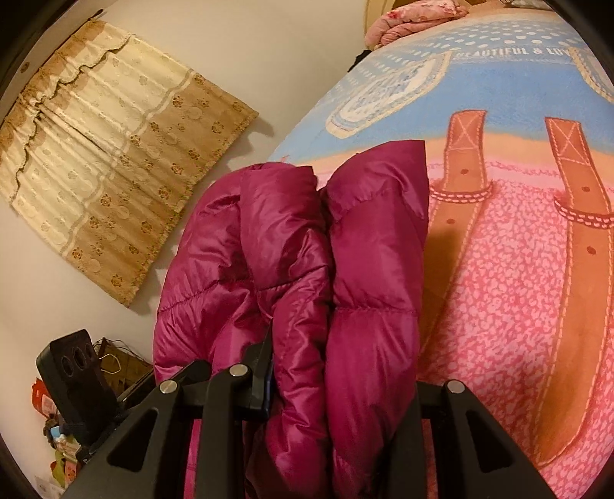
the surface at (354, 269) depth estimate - 3.1 inches.
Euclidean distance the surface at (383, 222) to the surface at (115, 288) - 61.7 inches.
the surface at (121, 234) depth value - 40.4 inches.
